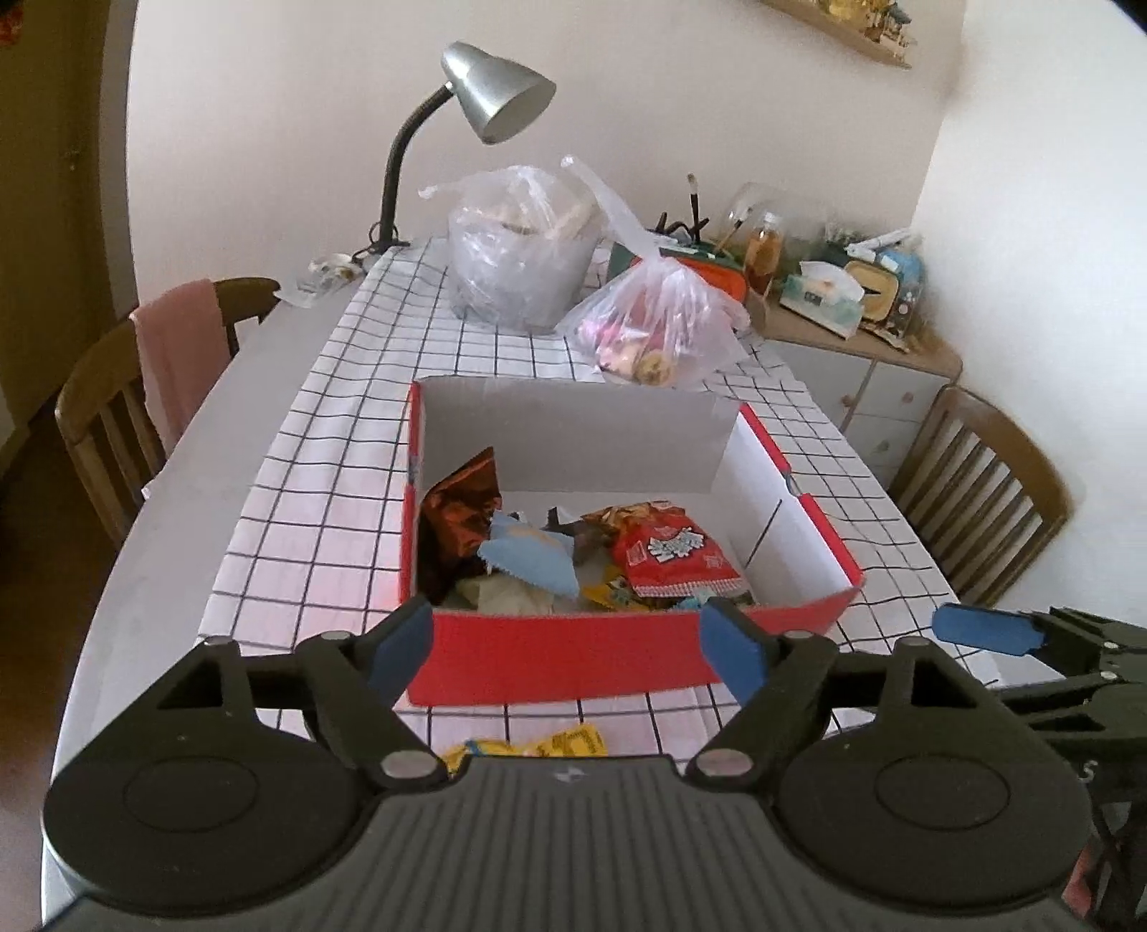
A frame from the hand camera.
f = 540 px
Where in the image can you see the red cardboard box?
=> column 560, row 664
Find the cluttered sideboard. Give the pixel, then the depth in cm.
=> column 861, row 345, 94.4 cm
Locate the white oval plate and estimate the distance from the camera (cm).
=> I'd need a view that shows the white oval plate, and this one doesn't.
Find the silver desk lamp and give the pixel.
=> column 495, row 90
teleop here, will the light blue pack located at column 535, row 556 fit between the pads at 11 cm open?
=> yes
